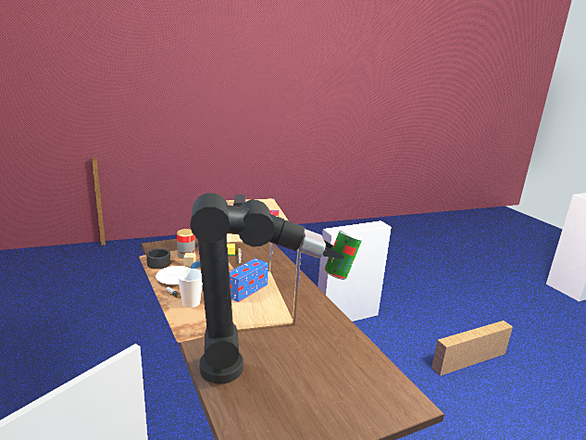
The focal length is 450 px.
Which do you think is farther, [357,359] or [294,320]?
[294,320]

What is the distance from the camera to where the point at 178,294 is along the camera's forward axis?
5.347ft

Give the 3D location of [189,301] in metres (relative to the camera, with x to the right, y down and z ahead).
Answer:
(-0.361, 0.284, 1.571)

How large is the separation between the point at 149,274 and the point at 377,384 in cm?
97.9

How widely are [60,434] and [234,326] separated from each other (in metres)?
0.574

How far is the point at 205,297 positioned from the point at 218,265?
0.107 metres

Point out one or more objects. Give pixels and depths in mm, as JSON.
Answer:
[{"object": "plate", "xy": [170, 274], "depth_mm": 1782}, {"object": "cup", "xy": [190, 287], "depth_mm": 1543}, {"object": "can", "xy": [346, 249], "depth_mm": 1186}]

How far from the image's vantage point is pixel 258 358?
1359 millimetres

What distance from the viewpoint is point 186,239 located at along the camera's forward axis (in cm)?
188.7

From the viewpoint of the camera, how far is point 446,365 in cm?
271.0

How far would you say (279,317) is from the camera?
5.090ft

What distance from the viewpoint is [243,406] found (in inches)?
46.40

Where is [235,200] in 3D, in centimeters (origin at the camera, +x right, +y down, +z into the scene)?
(-20.4, -6.8, 160.3)

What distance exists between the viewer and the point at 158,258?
1.809m

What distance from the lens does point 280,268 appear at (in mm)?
1898

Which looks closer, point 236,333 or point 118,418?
point 118,418

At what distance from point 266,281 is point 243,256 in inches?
11.20

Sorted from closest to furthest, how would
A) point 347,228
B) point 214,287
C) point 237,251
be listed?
point 214,287, point 237,251, point 347,228
